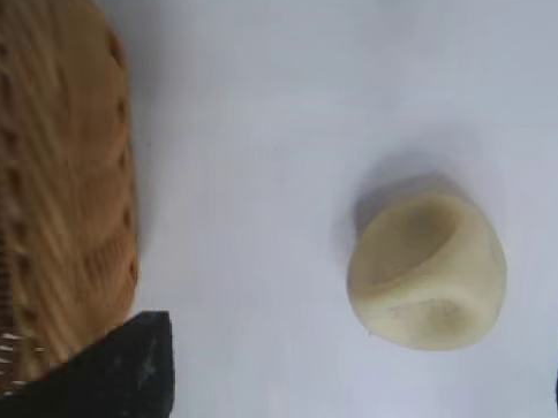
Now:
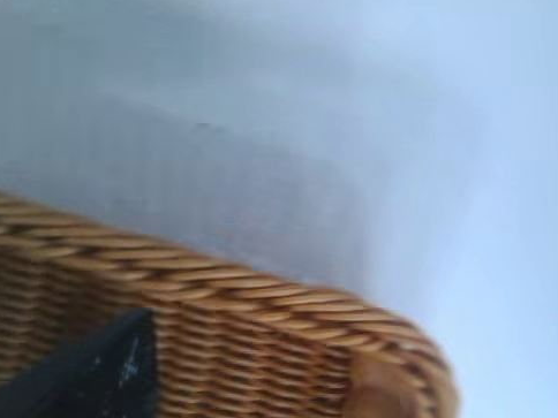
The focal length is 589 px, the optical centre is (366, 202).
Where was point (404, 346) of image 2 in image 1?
out of view
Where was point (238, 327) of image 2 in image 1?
out of view
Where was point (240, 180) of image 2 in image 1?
out of view
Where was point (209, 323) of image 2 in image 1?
out of view
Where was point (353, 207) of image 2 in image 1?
out of view
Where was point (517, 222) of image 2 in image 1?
out of view
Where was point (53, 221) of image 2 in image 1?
out of view
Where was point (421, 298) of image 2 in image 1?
out of view
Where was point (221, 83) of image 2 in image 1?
out of view
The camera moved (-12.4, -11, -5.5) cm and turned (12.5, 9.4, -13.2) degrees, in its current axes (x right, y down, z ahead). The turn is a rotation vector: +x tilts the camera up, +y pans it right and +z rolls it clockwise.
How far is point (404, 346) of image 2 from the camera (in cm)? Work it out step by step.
In image 1: out of view, so can't triangulate
Estimated depth ≈ 20.0 cm
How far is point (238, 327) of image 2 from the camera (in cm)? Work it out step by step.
In image 1: out of view, so can't triangulate
Estimated depth ≈ 27.9 cm
